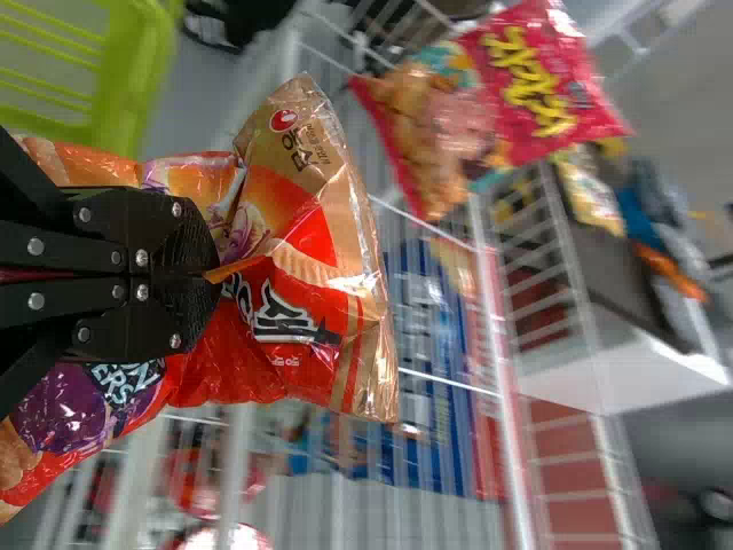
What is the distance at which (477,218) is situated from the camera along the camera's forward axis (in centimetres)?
51.0

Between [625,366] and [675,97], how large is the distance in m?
0.998

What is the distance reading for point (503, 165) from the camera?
439 mm

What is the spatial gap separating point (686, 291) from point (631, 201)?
0.319 meters

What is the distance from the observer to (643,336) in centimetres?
149.9

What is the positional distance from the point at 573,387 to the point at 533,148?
5.580 feet

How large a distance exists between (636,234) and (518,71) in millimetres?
1179

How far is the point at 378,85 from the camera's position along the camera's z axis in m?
0.475

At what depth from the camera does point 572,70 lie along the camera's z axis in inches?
17.30

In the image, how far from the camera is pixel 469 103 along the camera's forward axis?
1.463 feet

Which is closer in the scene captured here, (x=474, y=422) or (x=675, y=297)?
(x=474, y=422)

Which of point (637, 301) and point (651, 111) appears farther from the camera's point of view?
point (651, 111)

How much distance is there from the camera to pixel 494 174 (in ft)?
1.471

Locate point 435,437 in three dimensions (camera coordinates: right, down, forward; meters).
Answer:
(0.057, 0.146, 0.399)

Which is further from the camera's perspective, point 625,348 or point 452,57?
point 625,348

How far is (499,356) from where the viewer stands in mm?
440

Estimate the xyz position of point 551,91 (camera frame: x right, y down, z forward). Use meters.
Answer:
(0.174, -0.176, 0.435)

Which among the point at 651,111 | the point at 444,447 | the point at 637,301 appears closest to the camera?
the point at 444,447

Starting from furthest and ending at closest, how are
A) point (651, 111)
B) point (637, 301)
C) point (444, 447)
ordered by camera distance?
point (651, 111)
point (637, 301)
point (444, 447)

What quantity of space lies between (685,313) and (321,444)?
4.455 ft

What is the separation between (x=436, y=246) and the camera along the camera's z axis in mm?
503

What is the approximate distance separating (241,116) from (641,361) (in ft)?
5.324

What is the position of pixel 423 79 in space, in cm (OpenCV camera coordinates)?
(5.3, -19.7, 45.9)
